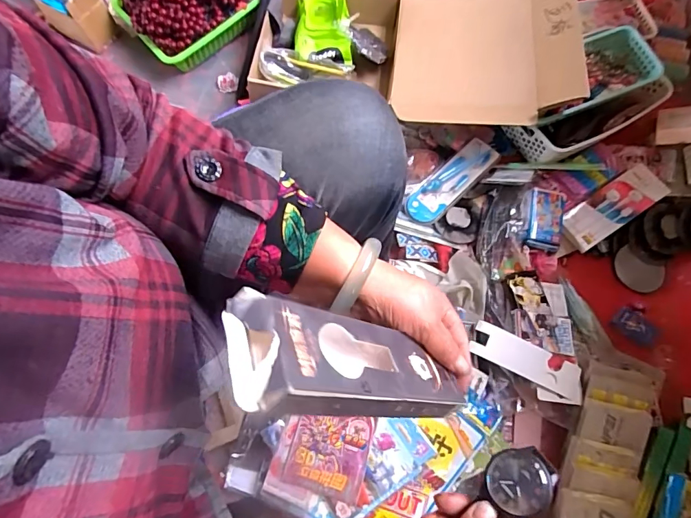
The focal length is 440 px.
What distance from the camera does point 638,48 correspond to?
813mm

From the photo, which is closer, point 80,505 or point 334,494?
point 80,505

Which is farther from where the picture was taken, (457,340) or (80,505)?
(457,340)

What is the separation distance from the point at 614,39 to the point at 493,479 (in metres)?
0.876

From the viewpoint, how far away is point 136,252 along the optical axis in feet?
0.833

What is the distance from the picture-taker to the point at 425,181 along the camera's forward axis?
0.832 m

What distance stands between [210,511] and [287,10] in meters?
0.973

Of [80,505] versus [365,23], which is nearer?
[80,505]

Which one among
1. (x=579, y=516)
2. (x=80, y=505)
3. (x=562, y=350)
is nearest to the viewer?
(x=80, y=505)

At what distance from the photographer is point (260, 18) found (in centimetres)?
95.6

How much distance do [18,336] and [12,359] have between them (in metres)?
0.010

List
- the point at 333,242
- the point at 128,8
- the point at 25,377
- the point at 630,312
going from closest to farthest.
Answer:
the point at 25,377, the point at 333,242, the point at 630,312, the point at 128,8

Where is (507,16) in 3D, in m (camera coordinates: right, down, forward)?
(0.328, -0.494, 0.886)

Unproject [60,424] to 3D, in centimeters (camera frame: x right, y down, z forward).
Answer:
(-13.1, 7.6, 20.1)

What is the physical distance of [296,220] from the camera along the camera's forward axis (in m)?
0.329

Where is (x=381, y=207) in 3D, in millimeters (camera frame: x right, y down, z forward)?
(34, -49, 411)

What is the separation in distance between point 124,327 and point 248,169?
14.1cm

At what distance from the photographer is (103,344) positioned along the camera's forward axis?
0.212 metres

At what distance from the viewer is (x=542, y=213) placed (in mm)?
777

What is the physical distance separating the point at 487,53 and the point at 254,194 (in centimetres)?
78.4

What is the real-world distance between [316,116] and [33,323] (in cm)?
25.3

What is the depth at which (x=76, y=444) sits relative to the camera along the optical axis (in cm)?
20.0

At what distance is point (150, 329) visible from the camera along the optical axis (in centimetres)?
25.2
